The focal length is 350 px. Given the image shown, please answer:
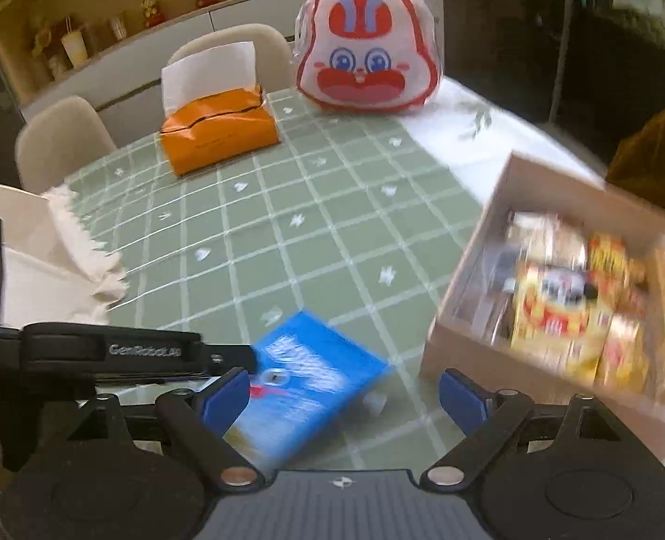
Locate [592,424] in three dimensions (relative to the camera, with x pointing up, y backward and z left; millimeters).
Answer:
(-39, -65, -67)

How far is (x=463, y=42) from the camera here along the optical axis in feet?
5.632

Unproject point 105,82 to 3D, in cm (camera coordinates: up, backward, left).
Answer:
(67.9, -92.3, 80.6)

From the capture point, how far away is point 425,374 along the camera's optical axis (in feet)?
0.706

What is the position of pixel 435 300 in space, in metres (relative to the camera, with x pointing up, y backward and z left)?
(-0.023, -0.259, -0.078)

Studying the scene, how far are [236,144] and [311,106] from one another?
0.156 m

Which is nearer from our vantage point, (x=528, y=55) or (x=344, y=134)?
(x=344, y=134)

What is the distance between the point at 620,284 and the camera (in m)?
0.184

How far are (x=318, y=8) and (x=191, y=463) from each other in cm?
50.2

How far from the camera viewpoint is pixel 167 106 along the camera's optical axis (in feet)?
1.328

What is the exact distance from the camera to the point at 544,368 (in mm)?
146

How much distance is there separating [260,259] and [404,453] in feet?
0.668

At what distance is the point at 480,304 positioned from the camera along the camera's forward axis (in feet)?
0.770

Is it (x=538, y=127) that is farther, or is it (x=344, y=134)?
(x=538, y=127)

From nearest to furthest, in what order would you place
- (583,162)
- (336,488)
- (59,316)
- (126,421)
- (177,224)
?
(336,488) < (126,421) < (59,316) < (177,224) < (583,162)

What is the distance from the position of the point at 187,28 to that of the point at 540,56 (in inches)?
75.61

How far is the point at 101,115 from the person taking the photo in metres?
0.982

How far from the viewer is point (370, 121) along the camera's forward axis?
1.494 feet

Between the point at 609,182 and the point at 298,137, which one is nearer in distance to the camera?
the point at 298,137

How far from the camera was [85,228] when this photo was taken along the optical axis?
0.408m

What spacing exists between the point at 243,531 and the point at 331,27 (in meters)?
0.501

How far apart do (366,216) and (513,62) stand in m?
2.106

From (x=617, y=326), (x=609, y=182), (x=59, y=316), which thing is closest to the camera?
(x=617, y=326)
